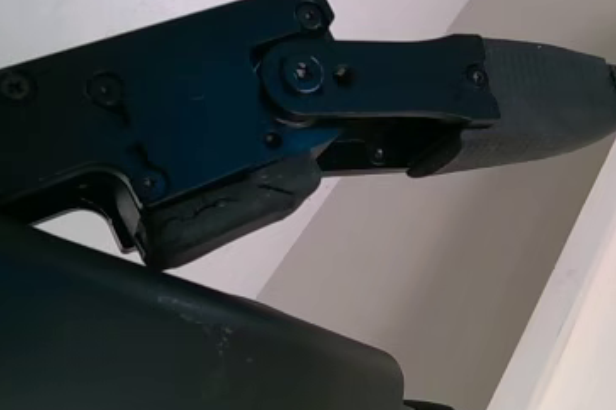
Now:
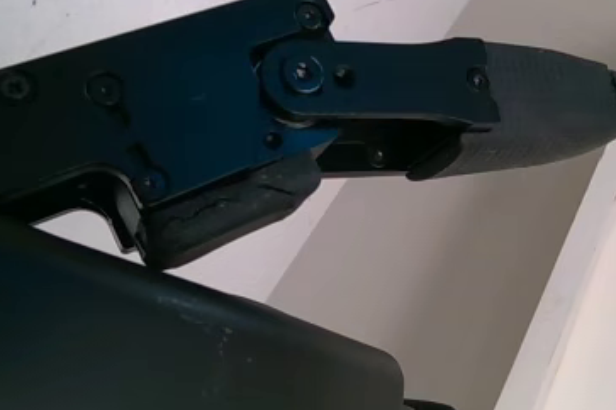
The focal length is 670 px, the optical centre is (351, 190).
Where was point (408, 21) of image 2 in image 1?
out of view
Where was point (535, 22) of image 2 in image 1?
out of view
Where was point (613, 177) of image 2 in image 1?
out of view
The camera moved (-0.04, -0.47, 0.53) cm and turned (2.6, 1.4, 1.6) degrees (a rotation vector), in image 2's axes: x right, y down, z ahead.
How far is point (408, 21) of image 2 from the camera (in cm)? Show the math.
In image 1: out of view, so can't triangulate
Estimated depth ≈ 78.3 cm
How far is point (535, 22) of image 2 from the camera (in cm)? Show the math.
In image 1: out of view, so can't triangulate
Estimated depth ≈ 128.0 cm
